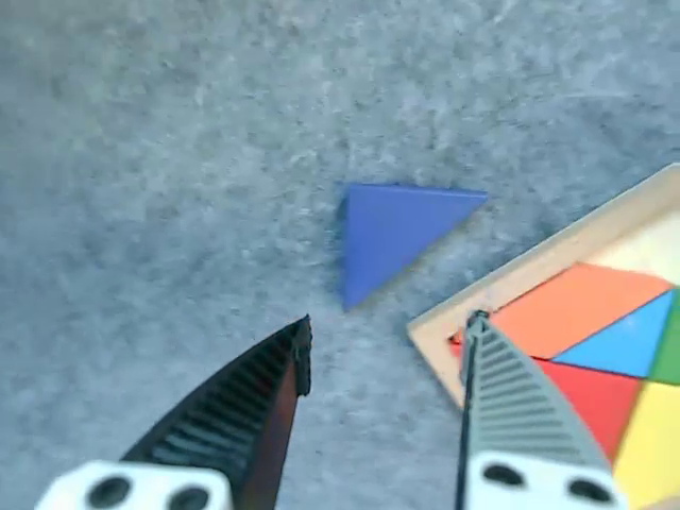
Compute the depth of the spot at pixel [647, 345] in camera coordinates. In cm, please. Round it. Just the number. Answer: 17
Tell me the distance between the camera and the spot at pixel [367, 239]. In cm, please. Round it. Just the number. Answer: 16
the spot at pixel [255, 139] further than 10 centimeters from cam Answer: Yes
Say how far the spot at pixel [647, 345] is from the spot at pixel [565, 228]. In cm, please. Round it. Just the number. Answer: 5
In three-dimensional space, how far apart are the spot at pixel [367, 239] and the spot at pixel [578, 141] in cm? Round it. Just the number. Answer: 8
Does the camera see the spot at pixel [633, 18] from a shorter distance than the spot at pixel [73, 147]? Answer: Yes
